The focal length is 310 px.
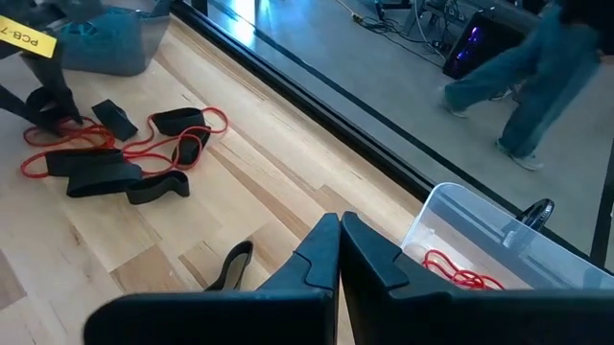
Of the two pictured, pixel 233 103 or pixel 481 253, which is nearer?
pixel 481 253

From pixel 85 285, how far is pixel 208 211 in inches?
4.10

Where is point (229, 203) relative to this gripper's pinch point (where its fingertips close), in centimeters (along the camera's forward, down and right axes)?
(18.8, 1.1, -9.0)

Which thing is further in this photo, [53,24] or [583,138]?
[583,138]

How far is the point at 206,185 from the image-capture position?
305 mm

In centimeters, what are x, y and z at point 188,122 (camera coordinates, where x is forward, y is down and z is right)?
(32.7, -5.3, -13.1)

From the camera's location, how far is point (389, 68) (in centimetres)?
242.0

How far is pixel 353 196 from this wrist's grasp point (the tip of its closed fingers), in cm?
23.1

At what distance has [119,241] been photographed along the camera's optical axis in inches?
9.87

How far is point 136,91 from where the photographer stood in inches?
14.59

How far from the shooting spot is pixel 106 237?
0.25 m

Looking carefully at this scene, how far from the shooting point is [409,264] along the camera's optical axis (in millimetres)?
68

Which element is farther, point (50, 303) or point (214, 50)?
point (214, 50)

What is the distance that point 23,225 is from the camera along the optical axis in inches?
9.53

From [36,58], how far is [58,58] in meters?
0.02

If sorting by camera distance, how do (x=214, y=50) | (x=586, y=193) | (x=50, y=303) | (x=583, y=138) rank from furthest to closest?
(x=583, y=138), (x=586, y=193), (x=214, y=50), (x=50, y=303)

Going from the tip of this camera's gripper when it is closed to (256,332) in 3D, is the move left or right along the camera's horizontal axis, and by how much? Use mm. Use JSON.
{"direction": "left", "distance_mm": 17}

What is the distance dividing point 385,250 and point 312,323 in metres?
0.04

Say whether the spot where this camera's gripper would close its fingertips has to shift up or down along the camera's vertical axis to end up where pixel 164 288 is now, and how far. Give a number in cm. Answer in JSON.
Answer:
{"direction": "down", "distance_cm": 7.0}

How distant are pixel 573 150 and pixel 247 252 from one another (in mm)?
2729

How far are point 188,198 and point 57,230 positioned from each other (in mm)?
101

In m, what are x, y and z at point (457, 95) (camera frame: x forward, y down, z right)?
(2.032, -0.507, 0.946)

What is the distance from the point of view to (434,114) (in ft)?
6.93

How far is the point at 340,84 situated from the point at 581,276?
198.3 centimetres

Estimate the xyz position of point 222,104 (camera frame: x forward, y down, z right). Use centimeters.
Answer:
(38.9, -8.5, -11.3)

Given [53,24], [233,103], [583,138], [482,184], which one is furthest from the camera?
[583,138]

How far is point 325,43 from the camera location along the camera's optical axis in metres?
2.46
